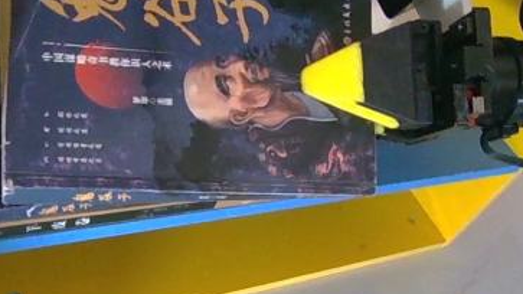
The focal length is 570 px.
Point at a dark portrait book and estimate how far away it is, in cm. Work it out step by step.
Position in the image: (156, 55)
Edge pixels: (4, 60), (324, 54)
Size in pixels = sqrt((324 - 4)**2 + (60 - 54)**2) = 320 px
Real size ~ 17.6 cm
Distance from the camera = focal length * real size / size in pixels = 570 * 17.6 / 320 = 31.4 cm
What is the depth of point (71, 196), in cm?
29.8
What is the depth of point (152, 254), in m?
0.496
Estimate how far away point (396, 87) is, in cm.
32.2
